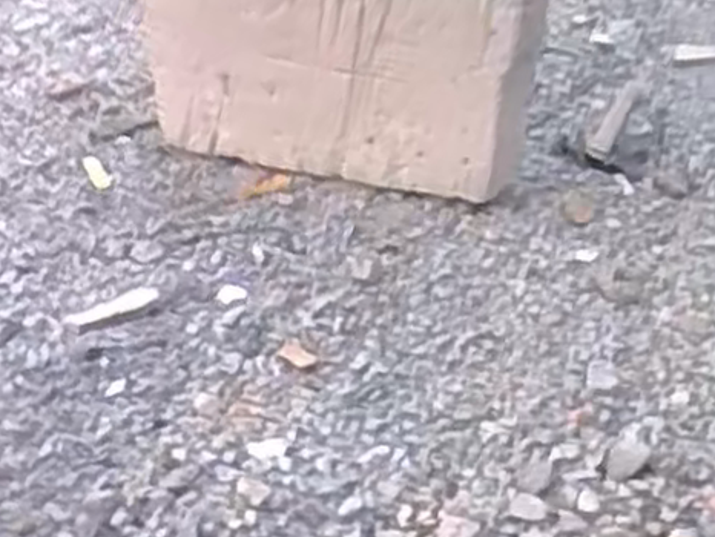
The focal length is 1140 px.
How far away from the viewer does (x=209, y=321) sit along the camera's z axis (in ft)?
2.81

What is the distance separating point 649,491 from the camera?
69.1cm

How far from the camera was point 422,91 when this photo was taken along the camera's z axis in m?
0.90

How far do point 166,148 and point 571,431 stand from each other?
518mm

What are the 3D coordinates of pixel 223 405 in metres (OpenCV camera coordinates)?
(-0.092, 0.094, 0.782)

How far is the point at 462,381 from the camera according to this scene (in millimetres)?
780

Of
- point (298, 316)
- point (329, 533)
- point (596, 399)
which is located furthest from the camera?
point (298, 316)

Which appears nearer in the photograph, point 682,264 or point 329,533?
point 329,533

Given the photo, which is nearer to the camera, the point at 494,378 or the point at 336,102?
the point at 494,378

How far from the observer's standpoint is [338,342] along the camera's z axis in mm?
822

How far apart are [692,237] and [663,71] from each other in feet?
0.92

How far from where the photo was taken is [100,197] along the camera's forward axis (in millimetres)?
1027

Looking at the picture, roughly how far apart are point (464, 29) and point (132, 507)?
1.363ft

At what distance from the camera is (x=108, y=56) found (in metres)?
1.29

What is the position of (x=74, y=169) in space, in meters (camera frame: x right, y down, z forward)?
(-0.267, -0.093, 1.067)

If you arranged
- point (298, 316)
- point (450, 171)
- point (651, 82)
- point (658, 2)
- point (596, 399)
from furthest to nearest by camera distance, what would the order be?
point (658, 2)
point (651, 82)
point (450, 171)
point (298, 316)
point (596, 399)

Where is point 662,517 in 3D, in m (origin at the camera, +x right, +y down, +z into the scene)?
(0.176, 0.144, 0.674)

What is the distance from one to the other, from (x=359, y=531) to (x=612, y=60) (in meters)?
0.63

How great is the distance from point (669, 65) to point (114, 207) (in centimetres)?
55.9

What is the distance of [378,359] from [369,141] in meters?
0.23

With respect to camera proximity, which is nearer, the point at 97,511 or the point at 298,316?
the point at 97,511

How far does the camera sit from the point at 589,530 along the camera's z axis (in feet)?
2.19

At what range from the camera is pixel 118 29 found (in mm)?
1324
